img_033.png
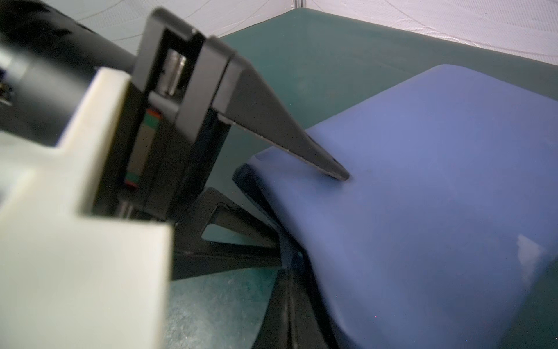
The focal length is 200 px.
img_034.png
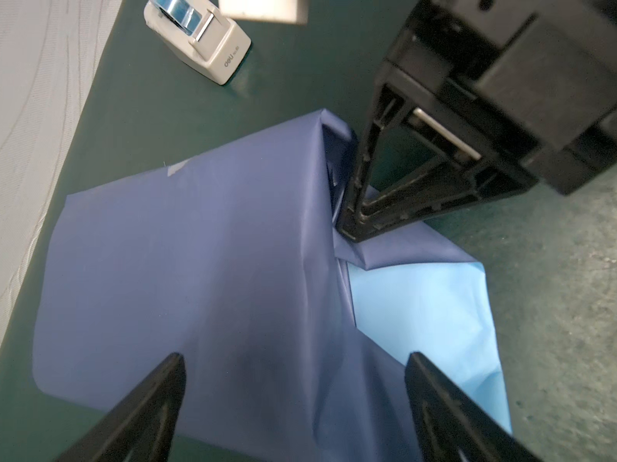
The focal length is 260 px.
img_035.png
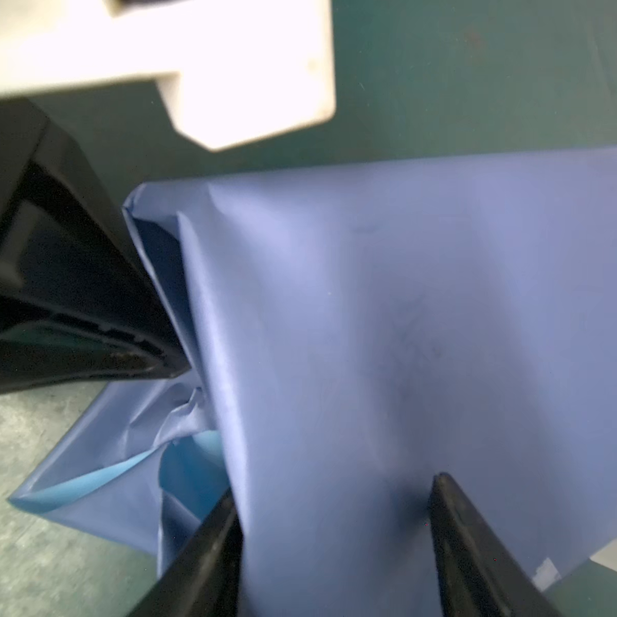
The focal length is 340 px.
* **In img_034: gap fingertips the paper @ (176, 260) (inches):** 4.1
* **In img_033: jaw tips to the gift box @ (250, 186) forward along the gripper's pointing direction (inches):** 2.1
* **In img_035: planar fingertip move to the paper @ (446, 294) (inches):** right: 1.4 / up: 1.5
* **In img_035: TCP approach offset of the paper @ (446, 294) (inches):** 1.4
